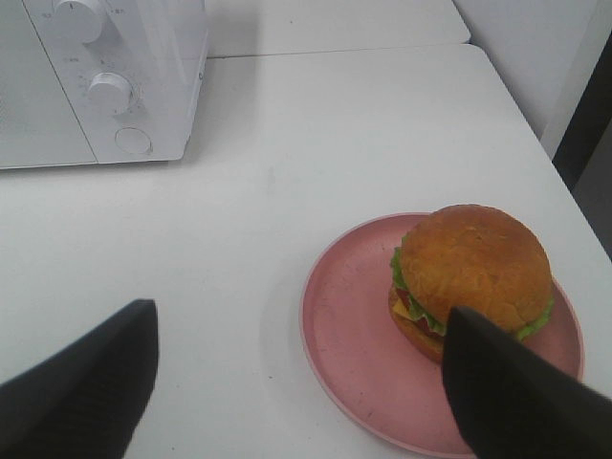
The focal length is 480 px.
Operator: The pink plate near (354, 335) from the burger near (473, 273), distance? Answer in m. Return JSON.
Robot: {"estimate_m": 0.108}
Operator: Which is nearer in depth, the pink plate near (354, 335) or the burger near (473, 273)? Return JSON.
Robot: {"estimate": "burger"}
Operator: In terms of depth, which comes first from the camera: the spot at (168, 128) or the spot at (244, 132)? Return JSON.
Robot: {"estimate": "spot at (168, 128)"}
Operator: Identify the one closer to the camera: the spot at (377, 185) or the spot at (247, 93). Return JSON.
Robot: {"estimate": "spot at (377, 185)"}
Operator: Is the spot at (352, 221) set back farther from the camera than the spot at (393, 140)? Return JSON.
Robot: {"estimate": false}
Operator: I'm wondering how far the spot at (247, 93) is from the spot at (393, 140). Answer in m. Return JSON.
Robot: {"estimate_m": 0.210}
